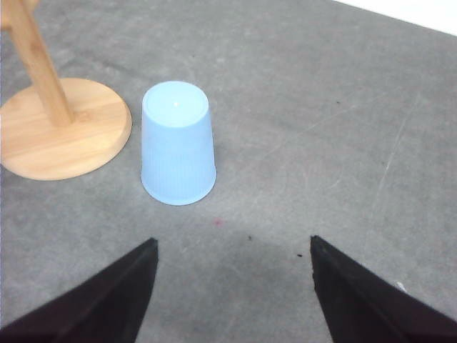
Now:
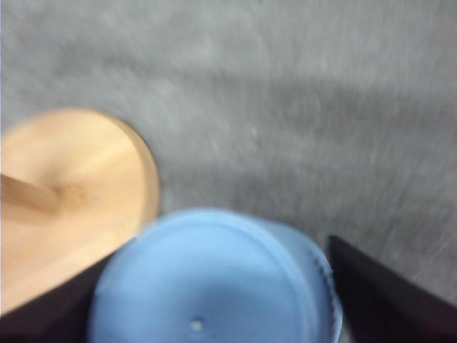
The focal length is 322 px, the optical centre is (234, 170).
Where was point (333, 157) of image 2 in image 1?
[220, 123]
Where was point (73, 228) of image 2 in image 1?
[81, 130]
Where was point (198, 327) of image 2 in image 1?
[176, 104]
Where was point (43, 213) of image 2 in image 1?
[67, 118]
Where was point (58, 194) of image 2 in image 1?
[74, 114]
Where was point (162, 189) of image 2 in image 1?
[132, 125]
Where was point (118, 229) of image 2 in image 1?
[109, 133]
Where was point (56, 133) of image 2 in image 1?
[74, 87]
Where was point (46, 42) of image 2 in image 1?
[63, 47]
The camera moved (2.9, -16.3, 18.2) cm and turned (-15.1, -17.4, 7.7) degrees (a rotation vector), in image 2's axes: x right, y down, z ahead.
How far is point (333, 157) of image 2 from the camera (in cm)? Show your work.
In image 1: (220, 123)
Lens distortion: small
Without the rotation = (220, 123) rotated by (15.1, 17.4, -7.7) degrees = (310, 23)
Disparity in y = 23 − 157 = -134 px
Pixels from centre = 23 − 170 = -147 px
Depth = (focal length × move down − pixels from centre × move ahead) ÷ disparity = (322 × (-16.3) − (-147) × 18.2) ÷ (-134) = (-5248.6 − (-2675.4)) ÷ (-134) = -2573.2 ÷ (-134) = 19.2 cm
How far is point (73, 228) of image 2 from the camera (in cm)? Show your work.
In image 1: (81, 130)
Lens distortion: small
Without the rotation = (81, 130) rotated by (15.1, 17.4, -7.7) degrees = (174, 61)
Disparity in y = 61 − 228 = -167 px
Pixels from centre = 61 − 170 = -109 px
Depth = (focal length × move down − pixels from centre × move ahead) ÷ disparity = (322 × (-16.3) − (-109) × 18.2) ÷ (-167) = (-5248.6 − (-1983.8)) ÷ (-167) = -3264.8 ÷ (-167) = 19.5 cm
